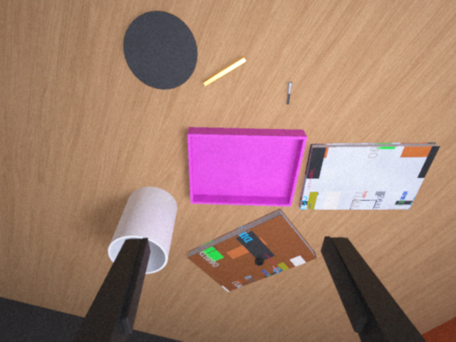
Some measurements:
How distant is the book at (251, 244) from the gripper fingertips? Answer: Approx. 44.3 cm
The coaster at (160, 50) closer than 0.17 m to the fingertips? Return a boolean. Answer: False
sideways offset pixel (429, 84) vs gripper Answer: 28.0 cm to the right
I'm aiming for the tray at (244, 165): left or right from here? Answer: Right
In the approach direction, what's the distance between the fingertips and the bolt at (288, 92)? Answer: Approx. 29.4 cm
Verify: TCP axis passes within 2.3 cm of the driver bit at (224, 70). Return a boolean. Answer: True
